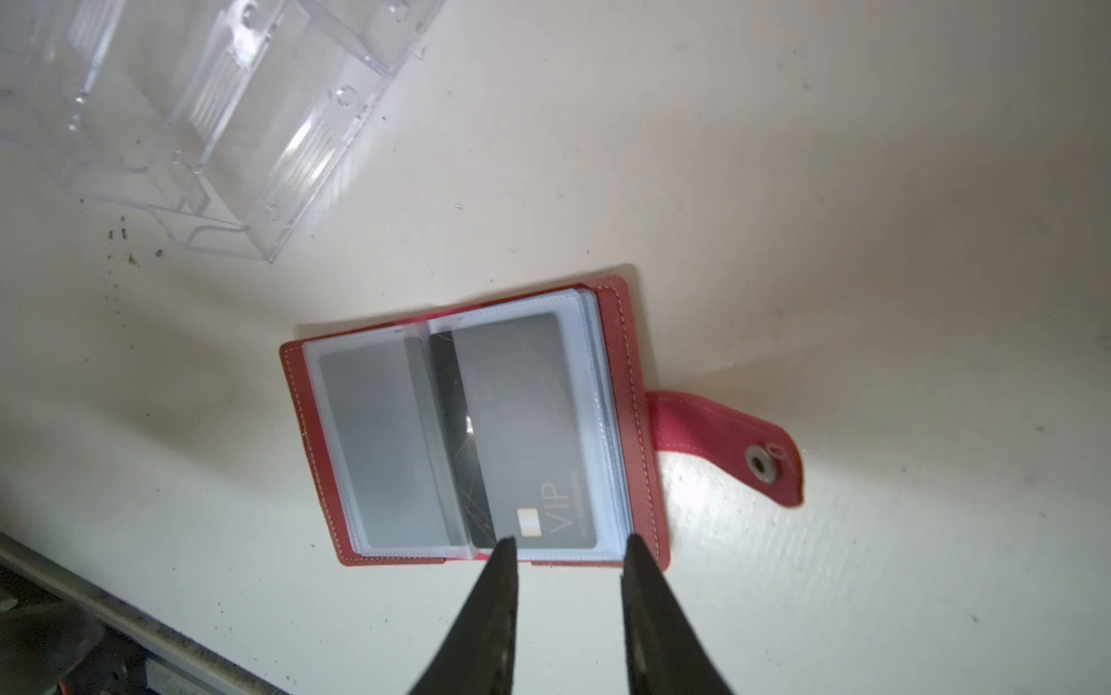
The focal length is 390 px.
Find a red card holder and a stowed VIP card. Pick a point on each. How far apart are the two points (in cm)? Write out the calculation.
Red card holder: at (665, 421), depth ≈ 13.9 cm
Stowed VIP card: at (499, 365), depth ≈ 14.8 cm
Gap across the image ≈ 6.3 cm
Depth gap = 14.8 − 13.9 = 0.9 cm
Straight-line distance = √(gap across the image² + depth gap²) = √(6.3² + 0.9²) = 6.4 cm
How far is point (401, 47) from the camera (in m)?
0.144
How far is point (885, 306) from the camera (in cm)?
11.9
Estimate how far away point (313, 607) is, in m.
0.199
